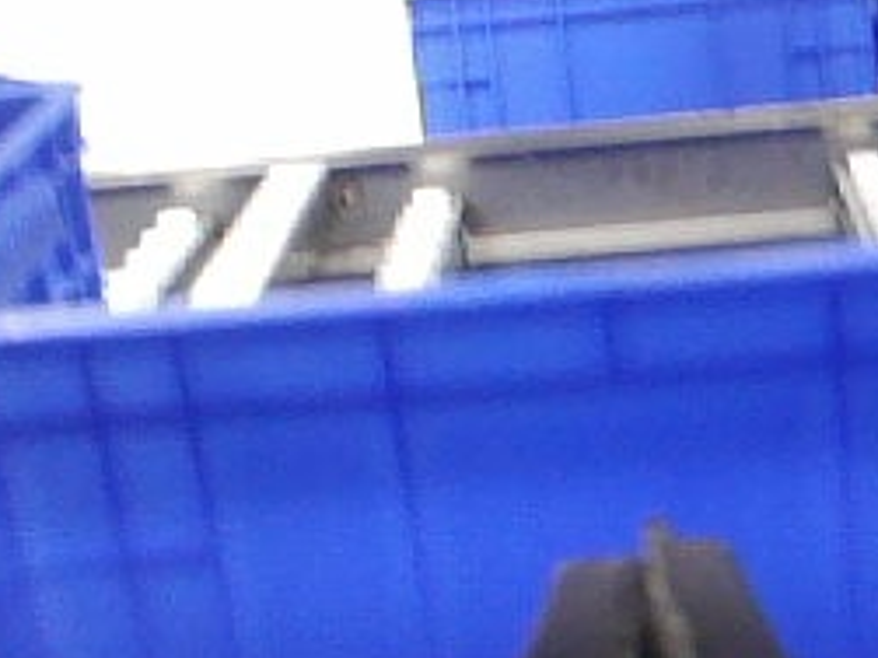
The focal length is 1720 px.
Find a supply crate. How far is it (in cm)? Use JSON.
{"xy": [729, 36], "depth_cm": 157.8}
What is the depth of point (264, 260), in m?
1.03
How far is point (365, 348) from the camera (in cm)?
53.1
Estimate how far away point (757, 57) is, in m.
1.58
